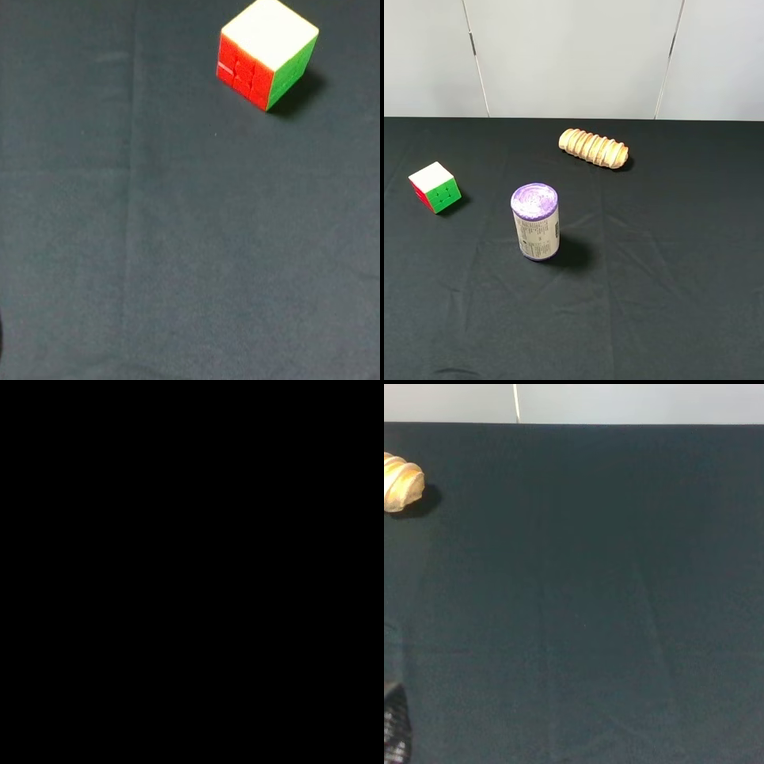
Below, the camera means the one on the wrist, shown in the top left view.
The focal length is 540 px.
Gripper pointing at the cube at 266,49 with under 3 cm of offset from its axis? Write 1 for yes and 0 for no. 0
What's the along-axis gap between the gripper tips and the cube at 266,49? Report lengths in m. 0.238 m
